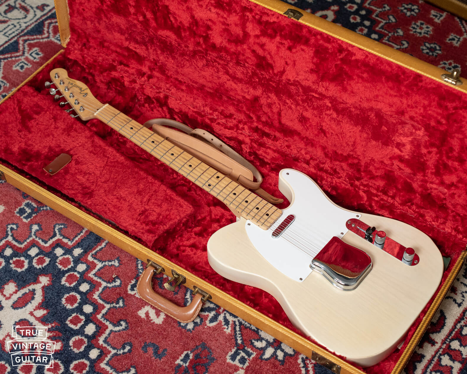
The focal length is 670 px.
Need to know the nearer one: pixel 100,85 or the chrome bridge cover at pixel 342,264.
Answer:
chrome bridge cover at pixel 342,264
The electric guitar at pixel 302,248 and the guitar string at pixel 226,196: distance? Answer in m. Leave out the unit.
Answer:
0.19
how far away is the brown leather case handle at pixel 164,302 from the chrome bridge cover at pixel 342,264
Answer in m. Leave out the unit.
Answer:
0.37
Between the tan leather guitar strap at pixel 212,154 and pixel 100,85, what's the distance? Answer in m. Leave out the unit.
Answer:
0.34
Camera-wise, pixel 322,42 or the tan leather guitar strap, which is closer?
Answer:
pixel 322,42
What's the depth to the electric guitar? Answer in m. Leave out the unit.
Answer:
1.32
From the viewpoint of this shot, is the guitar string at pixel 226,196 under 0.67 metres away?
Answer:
No
